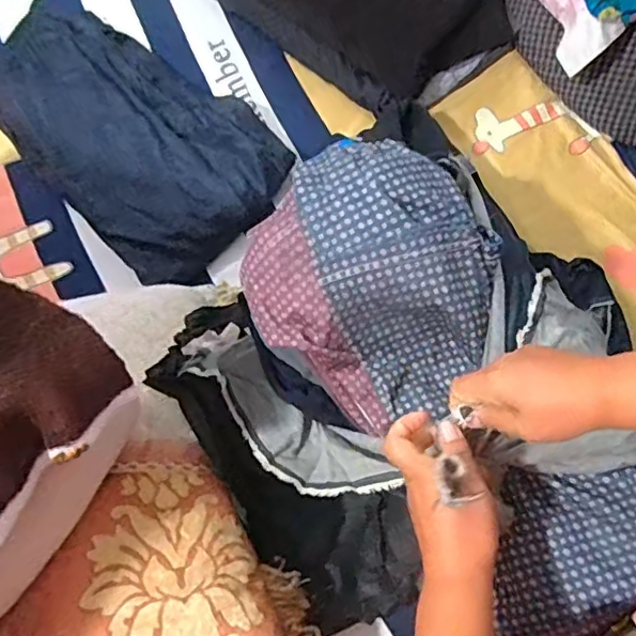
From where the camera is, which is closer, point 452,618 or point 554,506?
point 452,618

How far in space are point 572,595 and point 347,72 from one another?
34.11 inches

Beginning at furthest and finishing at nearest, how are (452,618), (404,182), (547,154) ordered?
(547,154)
(404,182)
(452,618)

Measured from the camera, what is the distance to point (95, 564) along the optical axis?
0.653 m

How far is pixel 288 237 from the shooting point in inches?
22.79

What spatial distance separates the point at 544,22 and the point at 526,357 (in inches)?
32.18

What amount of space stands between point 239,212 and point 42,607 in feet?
1.908

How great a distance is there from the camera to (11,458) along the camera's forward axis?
1.705 feet

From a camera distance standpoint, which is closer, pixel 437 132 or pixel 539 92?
pixel 437 132

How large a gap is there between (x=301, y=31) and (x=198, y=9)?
0.673 ft

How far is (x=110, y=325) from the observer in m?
0.839

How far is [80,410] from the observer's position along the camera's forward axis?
1.749 ft

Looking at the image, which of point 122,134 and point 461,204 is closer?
point 461,204

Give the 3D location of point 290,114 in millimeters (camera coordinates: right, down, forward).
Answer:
(-38, -348, 1084)

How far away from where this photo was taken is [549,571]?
0.501 metres

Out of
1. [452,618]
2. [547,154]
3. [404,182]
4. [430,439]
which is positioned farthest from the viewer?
[547,154]

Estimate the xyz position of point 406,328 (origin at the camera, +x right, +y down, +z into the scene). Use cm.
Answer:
(8.9, 1.1, 58.2)

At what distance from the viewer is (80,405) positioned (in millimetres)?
534

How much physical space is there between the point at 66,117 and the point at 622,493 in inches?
38.77

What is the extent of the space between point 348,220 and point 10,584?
46.3 cm

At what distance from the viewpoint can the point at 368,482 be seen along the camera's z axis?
632 mm

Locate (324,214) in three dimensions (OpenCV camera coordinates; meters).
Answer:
(0.010, -0.093, 0.562)

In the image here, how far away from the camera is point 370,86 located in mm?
1014
